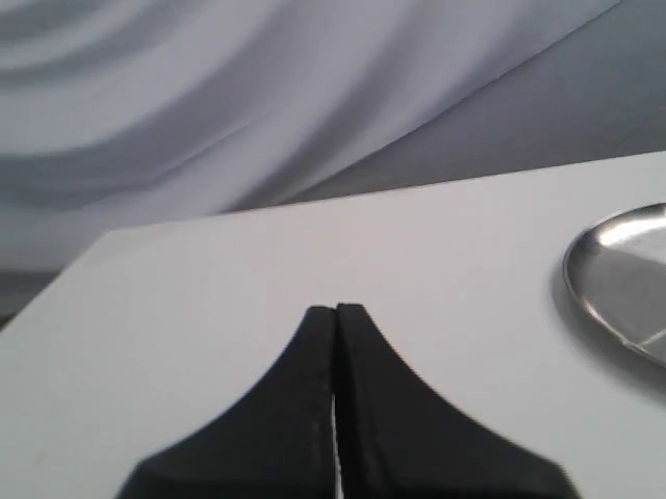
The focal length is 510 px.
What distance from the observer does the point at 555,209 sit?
0.550 metres

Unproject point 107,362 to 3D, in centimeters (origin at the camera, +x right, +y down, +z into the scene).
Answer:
(-21.0, 12.8, 48.6)

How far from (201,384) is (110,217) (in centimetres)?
75.5

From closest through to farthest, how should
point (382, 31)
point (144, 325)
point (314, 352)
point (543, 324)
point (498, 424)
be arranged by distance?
point (314, 352) → point (498, 424) → point (543, 324) → point (144, 325) → point (382, 31)

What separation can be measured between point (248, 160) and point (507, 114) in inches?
19.50

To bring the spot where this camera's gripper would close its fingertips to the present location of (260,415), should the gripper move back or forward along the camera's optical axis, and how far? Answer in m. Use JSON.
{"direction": "back", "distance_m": 0.050}

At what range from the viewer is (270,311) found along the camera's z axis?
0.500 meters

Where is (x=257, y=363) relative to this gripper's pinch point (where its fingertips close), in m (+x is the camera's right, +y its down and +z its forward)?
(-0.064, 0.085, 0.317)

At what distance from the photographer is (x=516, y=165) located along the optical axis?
0.994 m

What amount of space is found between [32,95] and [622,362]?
1.020 m

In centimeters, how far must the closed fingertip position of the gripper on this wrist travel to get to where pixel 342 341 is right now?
2.6

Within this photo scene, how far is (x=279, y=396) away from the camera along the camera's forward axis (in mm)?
76

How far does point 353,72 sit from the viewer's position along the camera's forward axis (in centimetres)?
91.4

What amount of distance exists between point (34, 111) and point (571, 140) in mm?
1011

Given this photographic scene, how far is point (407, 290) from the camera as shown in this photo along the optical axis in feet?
1.573

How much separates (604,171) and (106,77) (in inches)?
32.49

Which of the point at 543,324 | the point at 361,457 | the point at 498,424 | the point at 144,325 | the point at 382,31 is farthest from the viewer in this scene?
the point at 382,31

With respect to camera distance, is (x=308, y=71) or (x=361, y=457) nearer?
(x=361, y=457)

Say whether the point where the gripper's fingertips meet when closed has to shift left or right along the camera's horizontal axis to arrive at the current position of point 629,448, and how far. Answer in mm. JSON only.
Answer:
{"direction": "right", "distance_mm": 170}

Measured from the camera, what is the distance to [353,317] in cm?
10.7

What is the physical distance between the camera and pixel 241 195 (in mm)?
1033

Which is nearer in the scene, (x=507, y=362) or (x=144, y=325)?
(x=507, y=362)

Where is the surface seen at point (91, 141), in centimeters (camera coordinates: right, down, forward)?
(-46.3, -16.3, 99.8)

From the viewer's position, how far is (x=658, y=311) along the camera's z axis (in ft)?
1.257

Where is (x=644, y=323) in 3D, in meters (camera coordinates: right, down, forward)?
(0.227, 0.071, 0.375)

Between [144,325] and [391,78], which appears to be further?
[391,78]

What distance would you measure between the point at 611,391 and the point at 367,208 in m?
0.368
